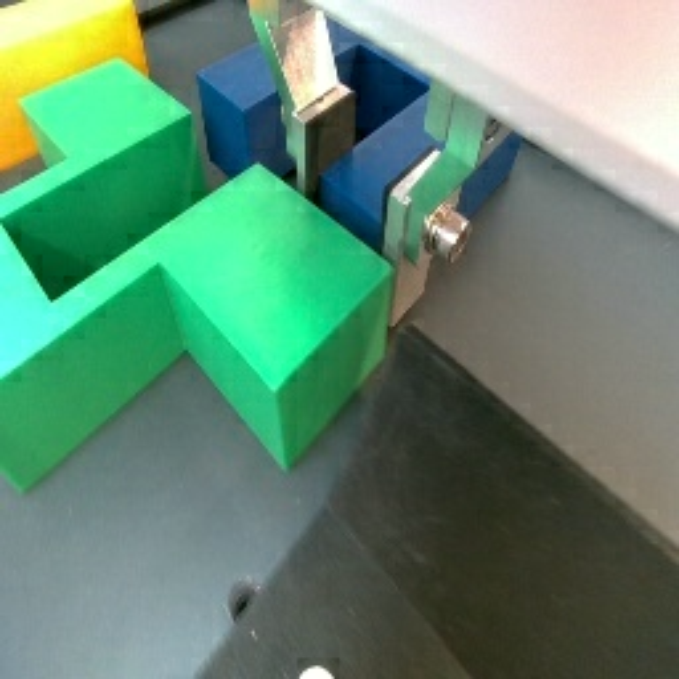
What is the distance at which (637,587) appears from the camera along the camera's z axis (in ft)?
0.236

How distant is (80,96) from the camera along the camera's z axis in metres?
0.169

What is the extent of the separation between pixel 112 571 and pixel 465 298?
0.423ft

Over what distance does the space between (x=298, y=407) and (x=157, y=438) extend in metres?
0.047

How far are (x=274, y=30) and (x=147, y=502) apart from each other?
0.366ft

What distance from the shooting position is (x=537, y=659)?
0.081 meters

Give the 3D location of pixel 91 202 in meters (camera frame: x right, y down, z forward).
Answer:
(-0.086, -0.038, 0.148)

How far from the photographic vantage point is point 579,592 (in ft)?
0.251

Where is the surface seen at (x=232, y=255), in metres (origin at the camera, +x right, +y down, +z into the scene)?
(-0.029, -0.019, 0.119)

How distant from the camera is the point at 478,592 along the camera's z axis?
86mm

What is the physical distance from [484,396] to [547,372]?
65mm

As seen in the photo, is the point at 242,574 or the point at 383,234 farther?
the point at 383,234

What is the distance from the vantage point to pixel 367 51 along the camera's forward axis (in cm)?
21.0

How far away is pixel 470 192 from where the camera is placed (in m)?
0.170

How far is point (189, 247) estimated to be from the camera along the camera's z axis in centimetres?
12.1

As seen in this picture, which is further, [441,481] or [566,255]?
[566,255]

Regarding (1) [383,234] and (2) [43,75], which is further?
(2) [43,75]

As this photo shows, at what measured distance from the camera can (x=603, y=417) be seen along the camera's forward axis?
12.8 cm

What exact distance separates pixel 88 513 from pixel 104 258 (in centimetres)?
8.0

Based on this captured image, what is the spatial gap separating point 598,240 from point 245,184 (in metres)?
0.144

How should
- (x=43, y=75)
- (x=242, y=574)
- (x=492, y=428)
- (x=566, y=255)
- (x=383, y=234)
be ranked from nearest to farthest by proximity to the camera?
(x=492, y=428)
(x=242, y=574)
(x=383, y=234)
(x=566, y=255)
(x=43, y=75)

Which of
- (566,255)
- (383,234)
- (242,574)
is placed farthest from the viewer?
(566,255)

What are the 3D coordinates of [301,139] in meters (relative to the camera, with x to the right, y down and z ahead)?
(-0.011, -0.053, 0.145)
